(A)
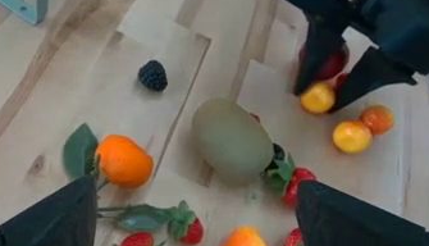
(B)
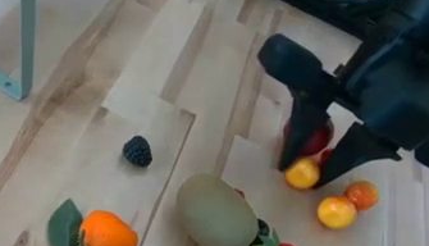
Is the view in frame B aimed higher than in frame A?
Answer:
yes
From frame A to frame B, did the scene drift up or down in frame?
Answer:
down
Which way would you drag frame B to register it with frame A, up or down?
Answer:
up
